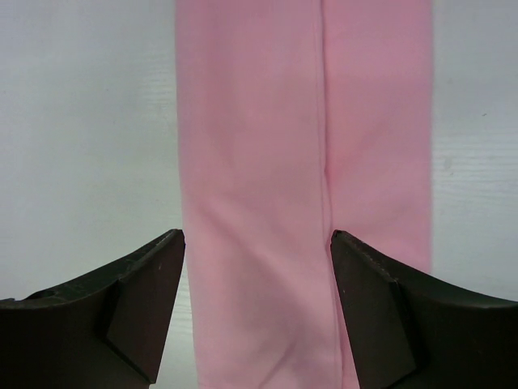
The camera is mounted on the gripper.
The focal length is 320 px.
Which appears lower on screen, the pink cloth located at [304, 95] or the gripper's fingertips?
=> The gripper's fingertips.
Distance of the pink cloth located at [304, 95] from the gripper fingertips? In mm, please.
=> Roughly 108 mm.
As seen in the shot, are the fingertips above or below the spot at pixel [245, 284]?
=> Above.
